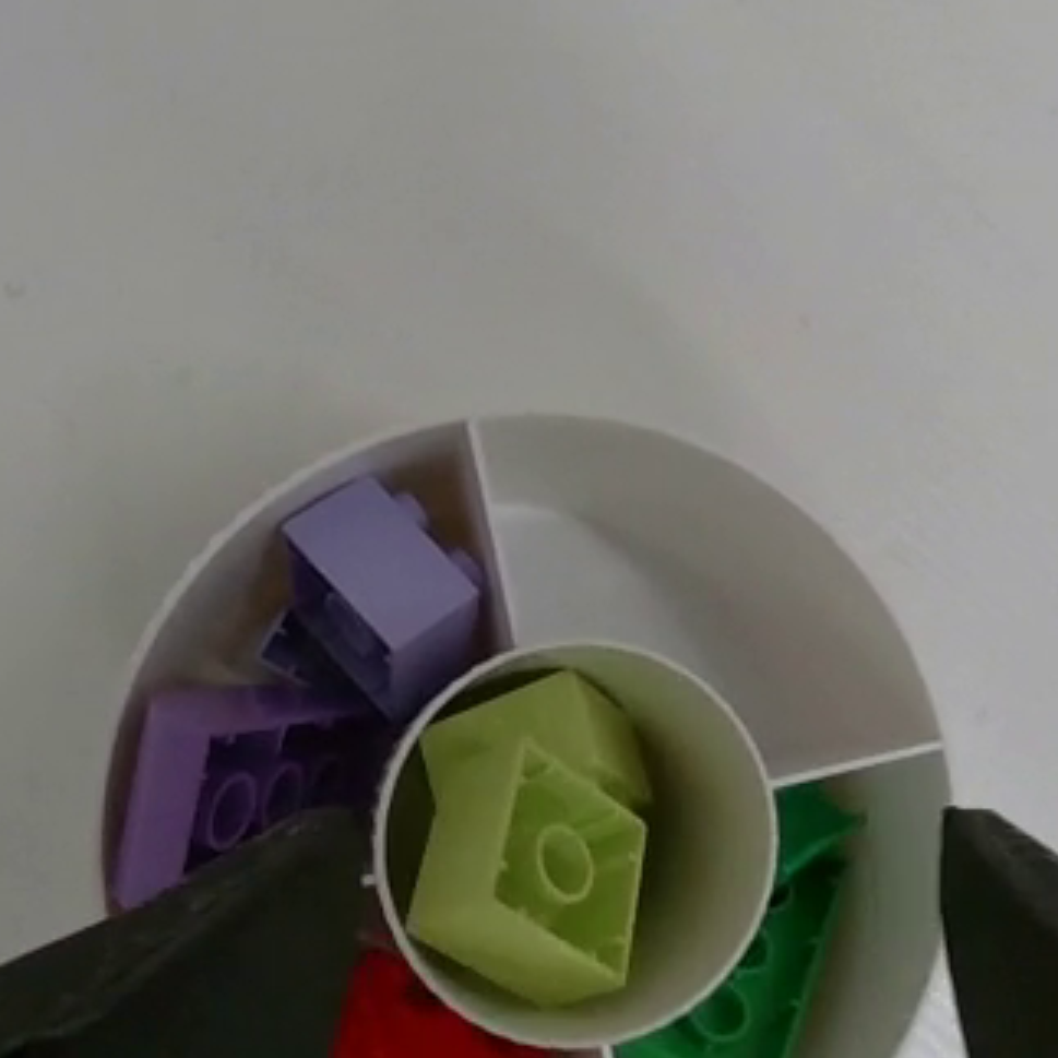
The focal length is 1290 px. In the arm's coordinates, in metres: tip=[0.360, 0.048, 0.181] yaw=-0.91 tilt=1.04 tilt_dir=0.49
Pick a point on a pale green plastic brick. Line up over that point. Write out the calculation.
Pale green plastic brick: at (532, 866)
Going straight down, the gripper lands at: (551, 843)
Gap right in the image ~ -0.003 m
Gap up in the image ~ -0.004 m
Image right, in the arm's axes = (cos(yaw), sin(yaw)) = (cos(-0.91), sin(-0.91)) = (0.614, -0.790)
Image up, in the arm's axes = (-sin(yaw), cos(yaw)) = (0.790, 0.614)
Move = gap right * image right + gap up * image up = -0.003 * (0.614, -0.790) + (-0.004) * (0.790, 0.614) = (-0.005, 0.000) m
Goal = tip + move = (0.360, 0.048) + (-0.005, 0.000) = (0.355, 0.048) m
Length of the move = sqrt((-0.005)**2 + 0.000**2) = 0.005 m
Lined up before the move (within 0.02 m)? 0.005 < 0.02, so yes
